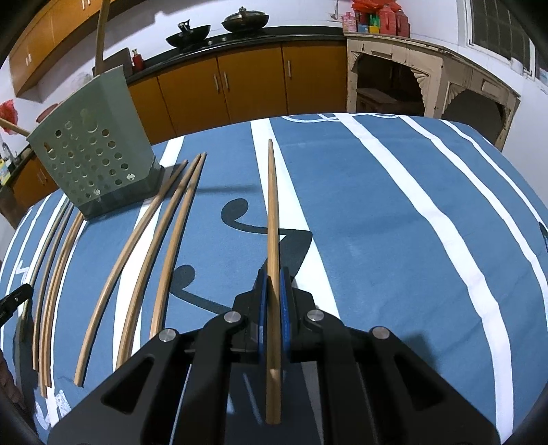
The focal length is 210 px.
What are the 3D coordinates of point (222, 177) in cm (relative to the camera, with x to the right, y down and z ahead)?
(-5.3, -4.6, 21.1)

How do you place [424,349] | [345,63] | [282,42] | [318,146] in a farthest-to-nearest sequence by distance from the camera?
[345,63], [282,42], [318,146], [424,349]

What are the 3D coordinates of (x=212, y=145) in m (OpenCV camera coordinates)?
(-0.080, -0.101, 0.259)

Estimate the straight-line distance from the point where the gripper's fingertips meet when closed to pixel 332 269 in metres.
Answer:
0.038

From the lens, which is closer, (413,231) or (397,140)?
(413,231)

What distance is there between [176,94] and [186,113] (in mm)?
154

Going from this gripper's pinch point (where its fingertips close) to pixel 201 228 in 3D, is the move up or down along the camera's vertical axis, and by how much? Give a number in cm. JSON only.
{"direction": "up", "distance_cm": 3.1}

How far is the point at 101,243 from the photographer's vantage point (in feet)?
0.553

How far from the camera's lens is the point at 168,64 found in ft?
2.831

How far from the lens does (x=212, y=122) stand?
4.048ft

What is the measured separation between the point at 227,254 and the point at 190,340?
86 millimetres

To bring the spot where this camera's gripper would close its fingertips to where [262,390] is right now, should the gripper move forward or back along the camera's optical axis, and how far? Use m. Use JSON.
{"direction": "back", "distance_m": 0.041}

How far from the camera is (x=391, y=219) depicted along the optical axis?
6.09 inches

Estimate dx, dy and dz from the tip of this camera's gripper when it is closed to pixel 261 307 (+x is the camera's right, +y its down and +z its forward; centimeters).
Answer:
(-0.6, -0.2, -4.7)

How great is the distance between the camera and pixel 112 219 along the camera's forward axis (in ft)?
0.626

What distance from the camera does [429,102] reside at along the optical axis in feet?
1.650

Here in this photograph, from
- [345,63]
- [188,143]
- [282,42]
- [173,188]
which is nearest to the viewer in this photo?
[173,188]

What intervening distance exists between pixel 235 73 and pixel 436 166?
122.2 centimetres

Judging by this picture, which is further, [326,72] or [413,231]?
[326,72]

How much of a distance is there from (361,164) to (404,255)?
0.113 metres

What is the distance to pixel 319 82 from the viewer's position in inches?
43.59

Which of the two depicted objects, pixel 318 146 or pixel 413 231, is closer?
pixel 413 231

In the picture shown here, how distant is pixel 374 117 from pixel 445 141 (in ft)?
0.431

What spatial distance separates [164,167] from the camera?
241 mm

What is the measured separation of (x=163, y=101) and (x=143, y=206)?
1248mm

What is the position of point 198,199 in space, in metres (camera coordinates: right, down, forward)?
(-0.072, -0.022, 0.193)

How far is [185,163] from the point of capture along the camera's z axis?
9.25 inches
